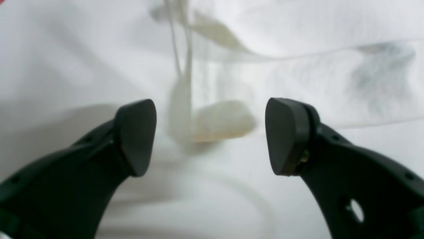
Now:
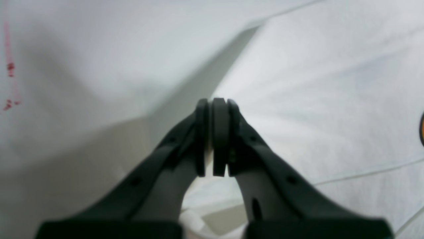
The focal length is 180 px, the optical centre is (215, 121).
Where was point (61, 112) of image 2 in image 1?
out of view
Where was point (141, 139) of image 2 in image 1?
[169, 12]
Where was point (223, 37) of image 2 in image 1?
out of view
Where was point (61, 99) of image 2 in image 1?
out of view
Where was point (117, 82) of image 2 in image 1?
out of view
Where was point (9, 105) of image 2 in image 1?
out of view
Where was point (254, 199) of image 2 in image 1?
on the gripper
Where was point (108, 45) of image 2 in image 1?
out of view
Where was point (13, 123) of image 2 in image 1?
out of view
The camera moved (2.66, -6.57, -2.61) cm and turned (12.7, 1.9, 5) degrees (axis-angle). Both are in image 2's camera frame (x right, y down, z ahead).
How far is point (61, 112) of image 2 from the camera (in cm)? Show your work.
In image 1: out of view, so can't triangulate
Depth ~ 18.7 cm
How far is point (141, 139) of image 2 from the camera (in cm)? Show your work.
In image 1: (169, 12)
Lens distortion: small
Without the rotation = (169, 12) rotated by (-12.7, -1.9, -5) degrees = (160, 64)
Parallax in y = 64 - 139 = -75 px
Pixels from centre = 64 - 121 = -57 px
Depth = (focal length * move down - pixels from centre * move ahead) / parallax = (180 * (-6.57) - (-57) * (-2.61)) / (-75) = (-1182.6 - 148.77) / (-75) = -1331.37 / (-75) = 17.8 cm
